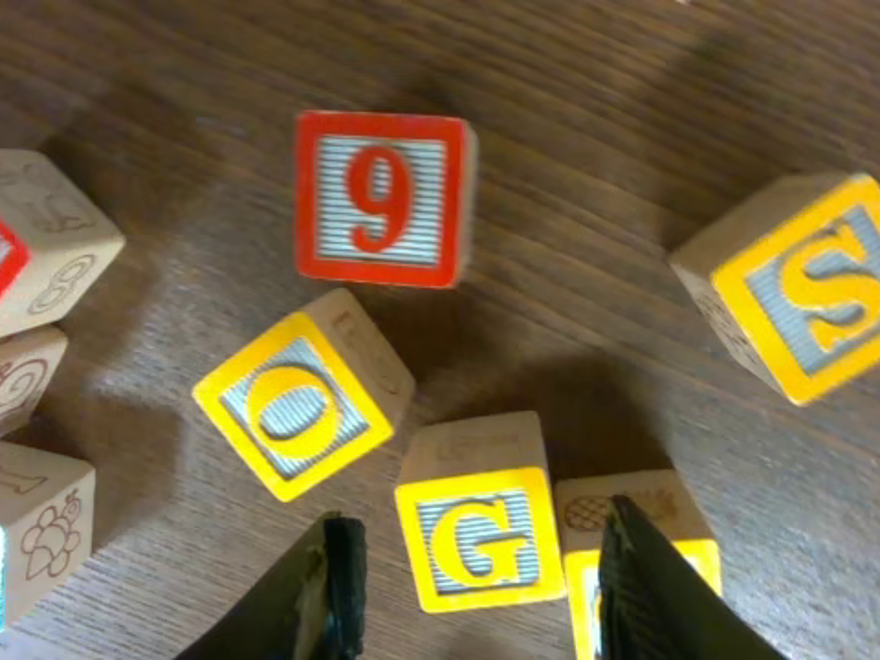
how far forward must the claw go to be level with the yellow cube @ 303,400 approx. 29 mm
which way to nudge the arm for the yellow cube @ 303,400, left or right left
